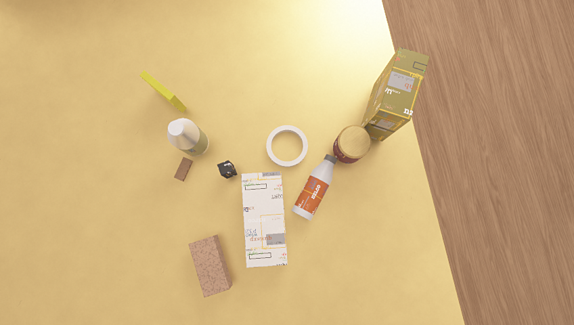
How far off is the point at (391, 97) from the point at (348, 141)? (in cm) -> 16.0
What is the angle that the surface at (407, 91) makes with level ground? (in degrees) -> 0
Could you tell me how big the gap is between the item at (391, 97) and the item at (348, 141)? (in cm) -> 0.7
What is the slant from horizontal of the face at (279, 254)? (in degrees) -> 0
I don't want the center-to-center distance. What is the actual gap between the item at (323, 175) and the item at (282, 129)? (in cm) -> 3.4
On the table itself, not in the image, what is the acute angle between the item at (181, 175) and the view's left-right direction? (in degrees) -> 66
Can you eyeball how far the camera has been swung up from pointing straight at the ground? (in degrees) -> 7
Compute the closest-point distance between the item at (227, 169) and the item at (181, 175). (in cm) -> 7.4
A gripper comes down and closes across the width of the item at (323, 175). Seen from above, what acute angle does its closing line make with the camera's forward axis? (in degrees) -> 62
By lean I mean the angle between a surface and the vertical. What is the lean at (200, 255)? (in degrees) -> 90
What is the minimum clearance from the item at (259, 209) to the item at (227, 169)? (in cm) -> 1.8
